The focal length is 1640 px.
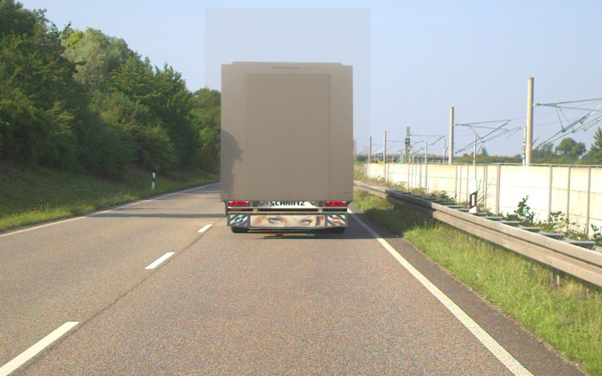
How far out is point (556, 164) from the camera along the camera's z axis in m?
76.3

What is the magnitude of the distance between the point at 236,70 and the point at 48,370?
1962 centimetres

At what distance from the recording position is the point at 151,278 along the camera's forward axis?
20.6 meters

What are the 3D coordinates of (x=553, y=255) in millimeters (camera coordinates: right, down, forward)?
(2804, 743, 18194)

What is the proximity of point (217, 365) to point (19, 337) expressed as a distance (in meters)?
2.51

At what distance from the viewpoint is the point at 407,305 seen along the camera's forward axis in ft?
56.6

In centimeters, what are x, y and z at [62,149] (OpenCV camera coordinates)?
(-1056, -170, 7272)

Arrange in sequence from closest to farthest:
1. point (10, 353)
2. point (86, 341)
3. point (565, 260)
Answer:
point (10, 353)
point (86, 341)
point (565, 260)

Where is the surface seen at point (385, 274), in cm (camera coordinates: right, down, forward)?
(112, 114, 2167)

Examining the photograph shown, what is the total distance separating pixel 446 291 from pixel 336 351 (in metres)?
5.95

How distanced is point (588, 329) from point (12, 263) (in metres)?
11.3

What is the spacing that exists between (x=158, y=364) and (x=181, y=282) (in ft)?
25.8

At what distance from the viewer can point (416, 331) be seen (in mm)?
14543

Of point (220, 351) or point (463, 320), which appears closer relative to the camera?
point (220, 351)

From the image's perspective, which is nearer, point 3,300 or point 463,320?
point 463,320

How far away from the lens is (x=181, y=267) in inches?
897

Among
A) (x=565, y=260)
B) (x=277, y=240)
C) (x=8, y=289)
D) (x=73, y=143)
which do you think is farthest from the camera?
(x=73, y=143)

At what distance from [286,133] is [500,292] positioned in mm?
13895

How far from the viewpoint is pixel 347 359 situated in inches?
489

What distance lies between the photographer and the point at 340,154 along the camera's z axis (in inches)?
1215

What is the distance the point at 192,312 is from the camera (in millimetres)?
16248

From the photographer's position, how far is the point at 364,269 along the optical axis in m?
22.8

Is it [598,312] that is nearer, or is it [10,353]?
[10,353]
